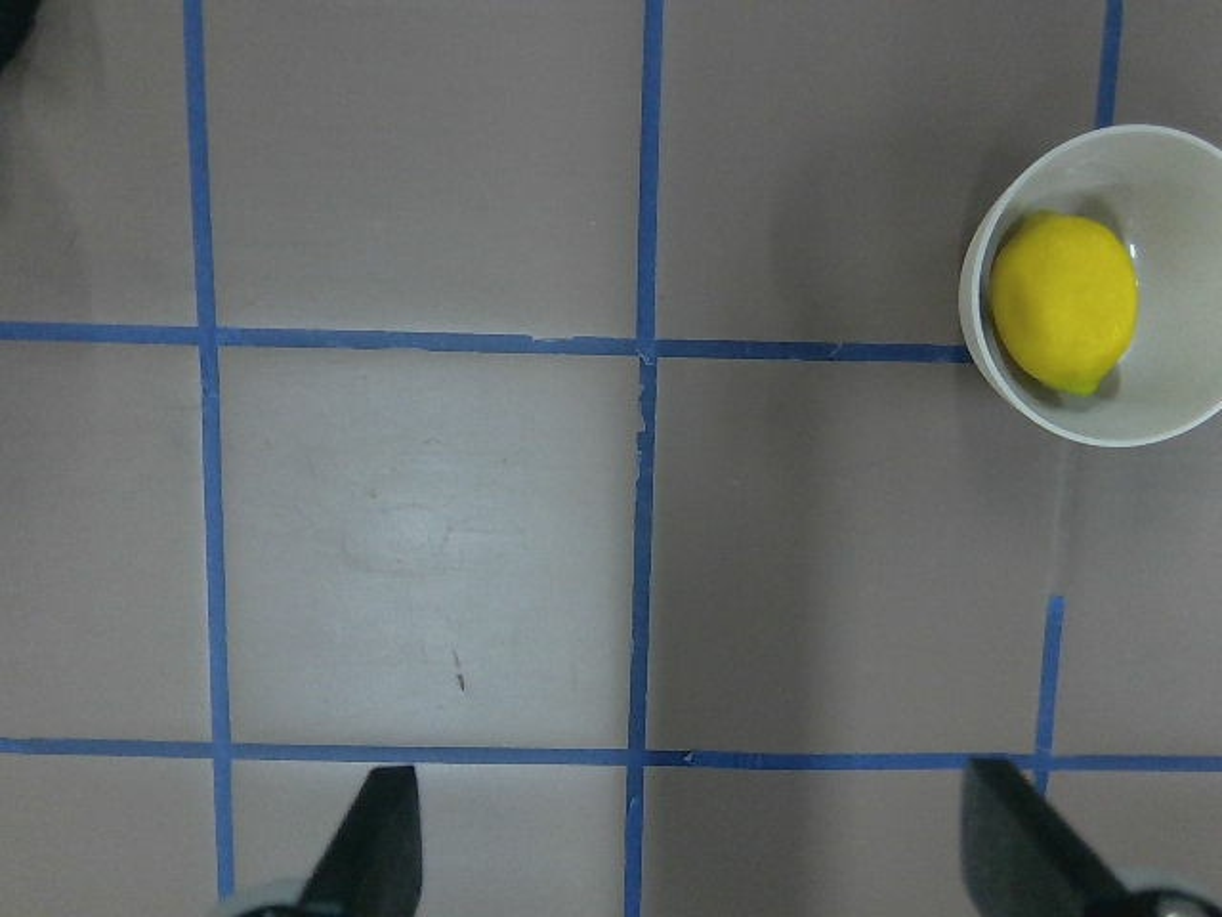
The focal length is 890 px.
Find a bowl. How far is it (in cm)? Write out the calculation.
Location: (1148, 180)
Edge pixels: (1090, 132), (1090, 444)
Apparent size = 444 - 132 = 312 px
Real size: about 14.8 cm
Depth = focal length * real size / apparent size = 890 * 14.8 / 312 = 42.2 cm
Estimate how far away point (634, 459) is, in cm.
49.8
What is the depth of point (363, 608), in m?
0.510
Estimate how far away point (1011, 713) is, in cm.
52.6
